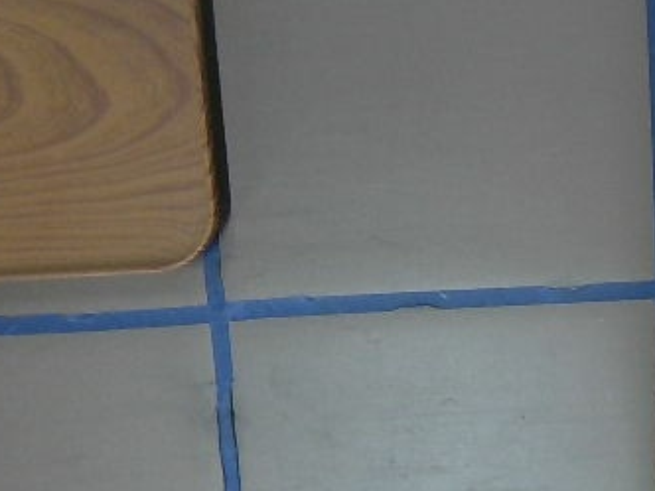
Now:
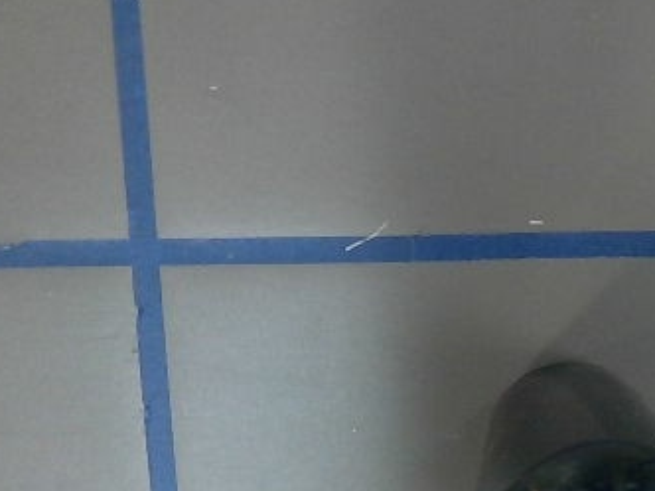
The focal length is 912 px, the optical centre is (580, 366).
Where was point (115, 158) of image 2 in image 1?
[649, 225]
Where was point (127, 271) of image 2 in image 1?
[653, 302]
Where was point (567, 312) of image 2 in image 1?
out of view
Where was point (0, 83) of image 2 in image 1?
[575, 177]
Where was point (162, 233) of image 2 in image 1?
out of view
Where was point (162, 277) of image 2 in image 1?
out of view
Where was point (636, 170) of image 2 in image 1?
out of view
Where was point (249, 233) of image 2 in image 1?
out of view
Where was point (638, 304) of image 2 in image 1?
out of view
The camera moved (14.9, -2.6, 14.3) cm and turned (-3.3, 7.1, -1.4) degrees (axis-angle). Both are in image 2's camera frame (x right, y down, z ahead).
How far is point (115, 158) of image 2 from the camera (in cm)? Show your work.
Match in image 1: (649, 225)
Lens distortion: small
With the camera's turn undone = (649, 225) rotated by (3.3, -7.1, 1.4) degrees = (540, 171)
Parallax in x = 540 − 115 = 425 px
Pixels from centre = 540 − 580 = -40 px
Depth = (focal length × move right − pixels from centre × move ahead) / parallax = (912 × 14.9 − (-40) × 14.3) / 425 = (13588.8 − (-572)) / 425 = 14160.8 / 425 = 33.3 cm
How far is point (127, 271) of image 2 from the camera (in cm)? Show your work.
Match in image 1: (653, 302)
Lens distortion: small
With the camera's turn undone = (653, 302) rotated by (3.3, -7.1, 1.4) degrees = (542, 250)
Parallax in x = 542 − 127 = 415 px
Pixels from centre = 542 − 580 = -38 px
Depth = (focal length × move right − pixels from centre × move ahead) / parallax = (912 × 14.9 − (-38) × 14.3) / 415 = (13588.8 − (-543.4)) / 415 = 14132.2 / 415 = 34.1 cm
